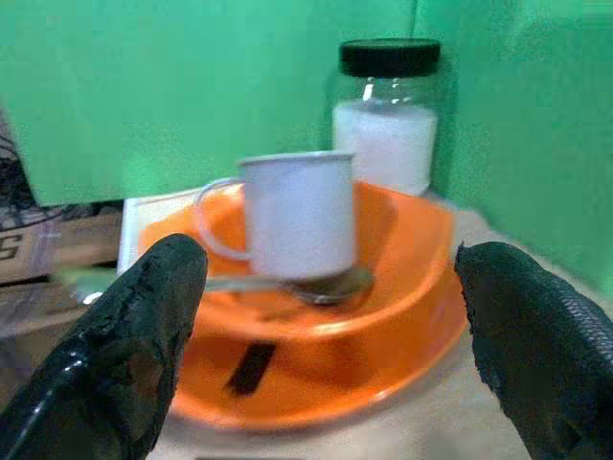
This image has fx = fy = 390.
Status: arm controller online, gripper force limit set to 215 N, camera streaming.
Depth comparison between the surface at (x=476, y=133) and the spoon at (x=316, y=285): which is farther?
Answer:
surface at (x=476, y=133)
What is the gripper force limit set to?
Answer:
The gripper force limit is set to 215 N.
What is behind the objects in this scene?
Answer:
There are plain green panels behind the objects.
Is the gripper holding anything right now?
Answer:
No, its two dark fingers are open and nothing is gripped between them.
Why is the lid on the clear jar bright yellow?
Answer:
It isn't yellow; the lid is black.
